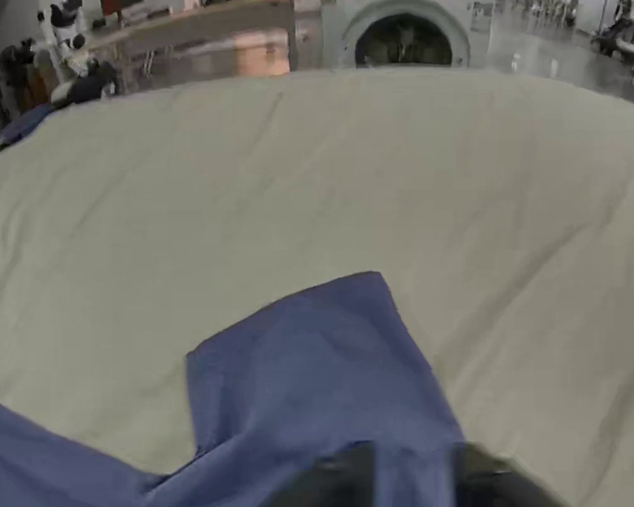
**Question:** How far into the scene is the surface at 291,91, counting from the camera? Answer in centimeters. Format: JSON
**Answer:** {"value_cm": 61.6}

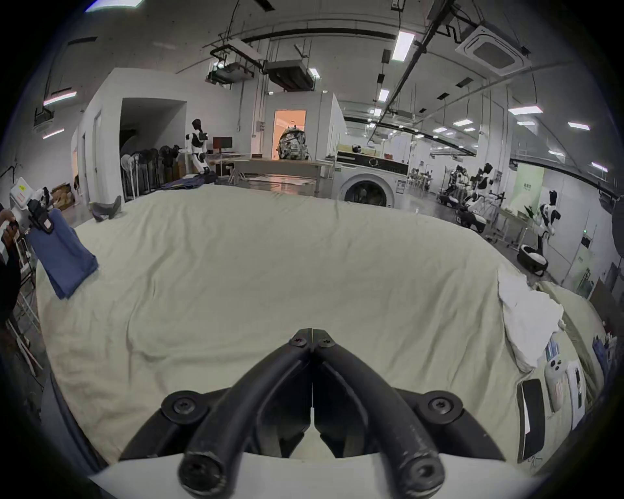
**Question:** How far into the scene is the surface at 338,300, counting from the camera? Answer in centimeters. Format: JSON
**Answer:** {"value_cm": 30.5}

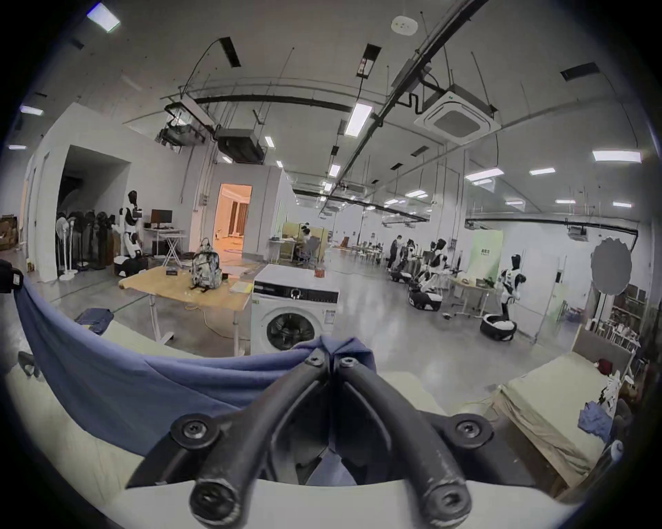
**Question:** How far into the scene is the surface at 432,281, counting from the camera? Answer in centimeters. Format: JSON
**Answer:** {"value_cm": 384.9}

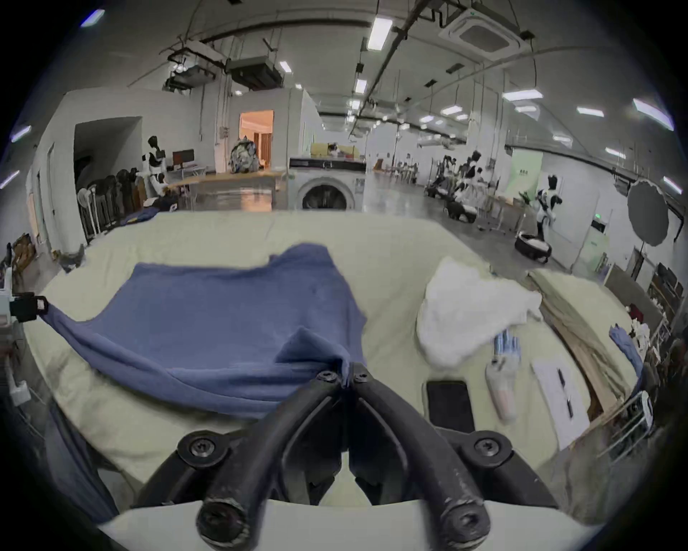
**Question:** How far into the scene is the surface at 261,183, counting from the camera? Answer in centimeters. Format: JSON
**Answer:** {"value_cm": 131.3}

